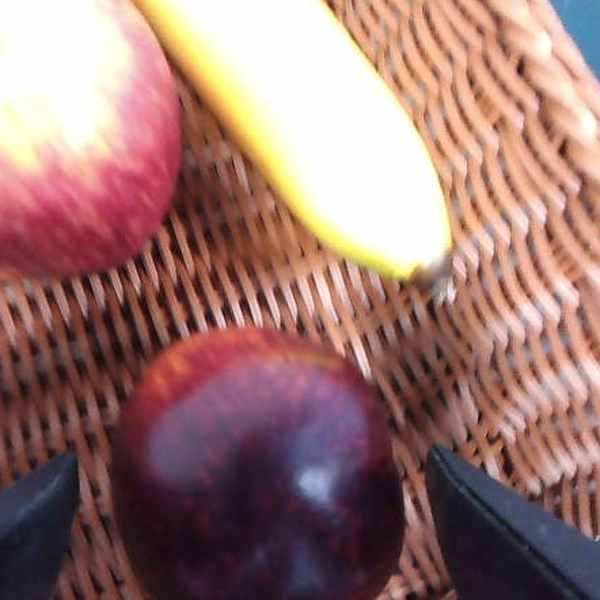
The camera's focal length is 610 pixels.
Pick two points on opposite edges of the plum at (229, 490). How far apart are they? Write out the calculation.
Real size: about 5.5 cm
Edges: (114, 512), (394, 459)
Size in pixels = sqrt((394 - 114)^2 + (512 - 459)^2) = 285 px
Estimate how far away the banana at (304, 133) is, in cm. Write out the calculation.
Real size: about 3.6 cm
Edges: (260, 168), (380, 75)
Size in pixels = sqrt((380 - 260)^2 + (168 - 75)^2) = 152 px
Depth = focal length * real size / size in pixels = 610 * 3.6 / 152 = 14.4 cm
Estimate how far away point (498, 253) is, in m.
0.152
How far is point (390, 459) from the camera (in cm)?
11.8
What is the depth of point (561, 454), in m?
0.152
